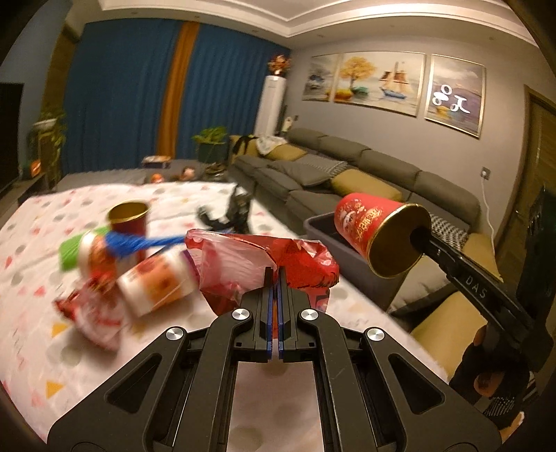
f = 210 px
crumpled red plastic bag in frame: YES.
less depth (the point at (x=377, y=132) vs the upright red cup at (x=129, y=219)): upright red cup at (x=129, y=219)
